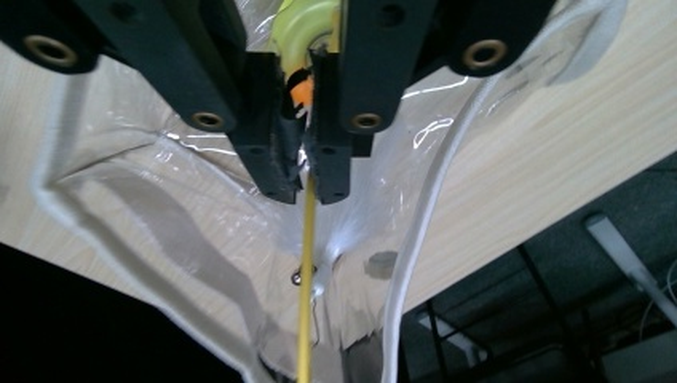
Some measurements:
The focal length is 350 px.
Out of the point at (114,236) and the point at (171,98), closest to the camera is the point at (171,98).
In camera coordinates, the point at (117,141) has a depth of 30.3 cm.
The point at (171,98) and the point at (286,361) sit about 17.9 cm from each other.
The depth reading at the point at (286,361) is 20.1 cm.
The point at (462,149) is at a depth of 31.0 cm.
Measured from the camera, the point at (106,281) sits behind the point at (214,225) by 6.3 cm.
